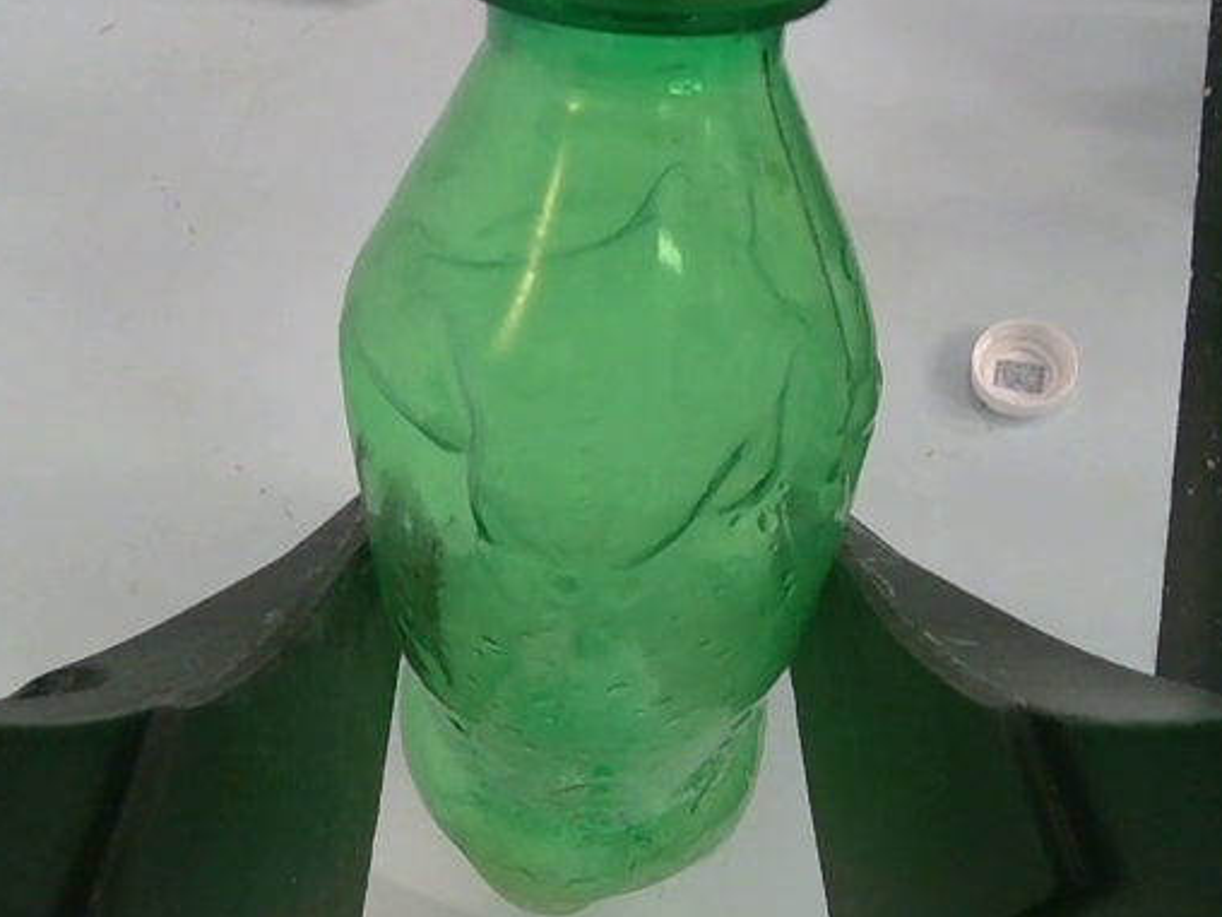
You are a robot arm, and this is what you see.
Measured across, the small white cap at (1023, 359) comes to 0.031 m.
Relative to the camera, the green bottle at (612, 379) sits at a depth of 0.090 m.
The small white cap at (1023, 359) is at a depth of 0.302 m.
